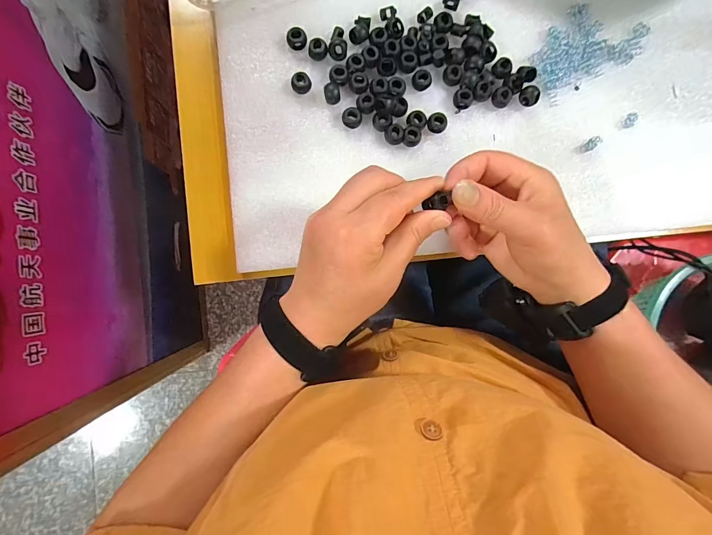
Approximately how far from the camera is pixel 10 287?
0.337 m

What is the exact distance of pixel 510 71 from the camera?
13.17 inches

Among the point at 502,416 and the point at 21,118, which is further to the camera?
the point at 21,118

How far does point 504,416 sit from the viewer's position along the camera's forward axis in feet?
0.717

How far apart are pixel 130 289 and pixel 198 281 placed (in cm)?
26.7

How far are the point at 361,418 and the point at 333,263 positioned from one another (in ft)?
0.307

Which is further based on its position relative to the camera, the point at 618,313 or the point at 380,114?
the point at 380,114

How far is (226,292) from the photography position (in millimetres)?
804

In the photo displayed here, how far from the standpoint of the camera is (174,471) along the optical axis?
0.864 ft

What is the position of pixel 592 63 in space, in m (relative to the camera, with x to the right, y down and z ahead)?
(0.221, -0.190, 0.341)

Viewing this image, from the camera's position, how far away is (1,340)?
32.3 cm

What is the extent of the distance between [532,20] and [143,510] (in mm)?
516

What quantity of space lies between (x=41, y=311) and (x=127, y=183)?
0.241 meters

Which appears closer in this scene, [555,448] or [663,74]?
[555,448]

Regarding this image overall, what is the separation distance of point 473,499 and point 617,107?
1.197ft

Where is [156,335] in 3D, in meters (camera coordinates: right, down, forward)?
(-0.319, 0.109, 0.585)

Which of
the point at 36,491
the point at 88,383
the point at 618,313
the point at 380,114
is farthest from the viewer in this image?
the point at 36,491

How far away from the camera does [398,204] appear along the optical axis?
0.766 ft

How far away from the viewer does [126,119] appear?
54.7 cm

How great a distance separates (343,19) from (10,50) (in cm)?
32.8

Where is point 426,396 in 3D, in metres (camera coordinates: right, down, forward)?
(0.046, 0.084, 0.239)

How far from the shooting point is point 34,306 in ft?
1.185

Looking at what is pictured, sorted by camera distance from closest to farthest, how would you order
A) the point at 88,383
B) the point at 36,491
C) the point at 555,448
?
the point at 555,448 < the point at 88,383 < the point at 36,491
